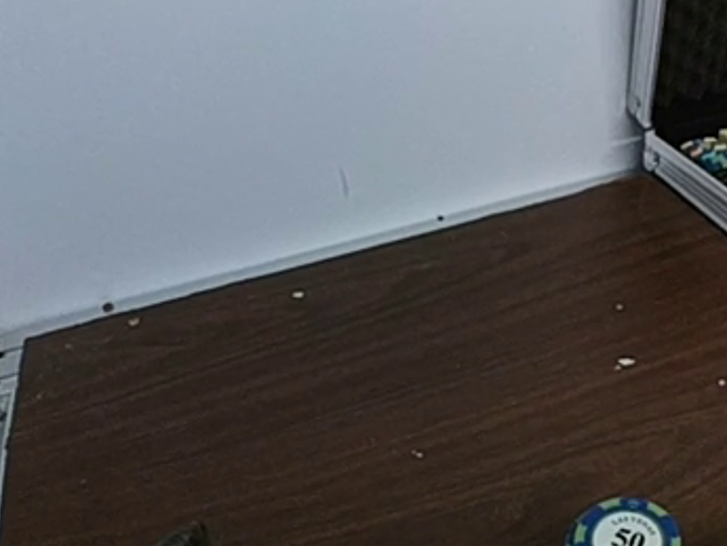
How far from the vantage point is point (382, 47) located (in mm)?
460

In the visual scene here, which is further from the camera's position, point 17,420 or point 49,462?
point 17,420

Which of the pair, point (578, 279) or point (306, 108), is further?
point (306, 108)

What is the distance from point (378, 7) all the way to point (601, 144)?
0.22 m

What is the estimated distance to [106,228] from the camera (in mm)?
483

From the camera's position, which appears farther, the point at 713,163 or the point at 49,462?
the point at 713,163

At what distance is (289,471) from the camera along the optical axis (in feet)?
1.16

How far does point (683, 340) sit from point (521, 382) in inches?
3.93

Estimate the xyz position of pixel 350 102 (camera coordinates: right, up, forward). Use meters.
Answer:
(-0.010, 0.116, 0.477)

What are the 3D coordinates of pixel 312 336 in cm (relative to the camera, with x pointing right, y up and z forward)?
(-3.1, -3.9, 43.6)

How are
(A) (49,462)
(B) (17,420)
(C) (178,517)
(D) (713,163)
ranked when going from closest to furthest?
(C) (178,517) → (A) (49,462) → (B) (17,420) → (D) (713,163)

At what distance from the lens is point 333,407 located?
0.39 m

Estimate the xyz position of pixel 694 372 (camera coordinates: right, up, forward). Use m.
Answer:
(0.180, -0.057, 0.358)

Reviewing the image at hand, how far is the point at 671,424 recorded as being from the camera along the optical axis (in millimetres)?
333

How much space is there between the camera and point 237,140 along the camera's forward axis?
47.2 centimetres

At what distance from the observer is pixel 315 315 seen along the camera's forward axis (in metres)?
0.45

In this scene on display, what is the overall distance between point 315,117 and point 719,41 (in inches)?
12.49

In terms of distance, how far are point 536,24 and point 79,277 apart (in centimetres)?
37.9

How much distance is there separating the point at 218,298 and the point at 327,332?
90mm

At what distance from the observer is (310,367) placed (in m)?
0.41

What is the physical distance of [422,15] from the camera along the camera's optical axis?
1.488ft

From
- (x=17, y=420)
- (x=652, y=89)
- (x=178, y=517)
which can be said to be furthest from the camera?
(x=652, y=89)

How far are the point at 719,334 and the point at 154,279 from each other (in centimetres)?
38.7
